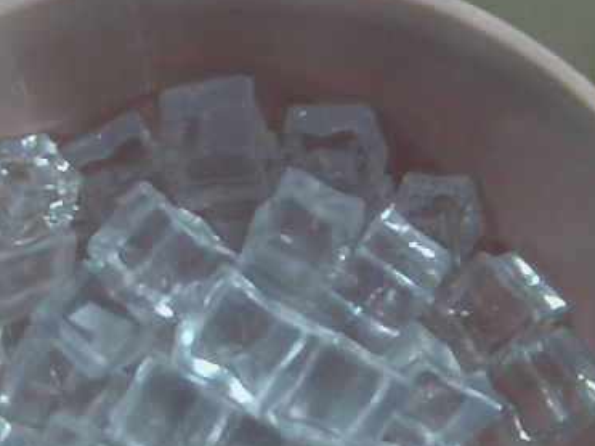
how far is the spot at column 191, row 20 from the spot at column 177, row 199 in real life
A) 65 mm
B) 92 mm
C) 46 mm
C
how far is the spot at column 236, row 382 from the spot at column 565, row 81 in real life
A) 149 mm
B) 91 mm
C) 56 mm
B
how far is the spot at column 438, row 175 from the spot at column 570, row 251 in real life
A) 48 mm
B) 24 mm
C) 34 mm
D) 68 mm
C
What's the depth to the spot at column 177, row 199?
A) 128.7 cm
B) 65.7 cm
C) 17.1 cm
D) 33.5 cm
C
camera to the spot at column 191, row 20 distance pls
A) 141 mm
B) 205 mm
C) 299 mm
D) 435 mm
A
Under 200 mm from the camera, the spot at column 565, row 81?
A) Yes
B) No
A
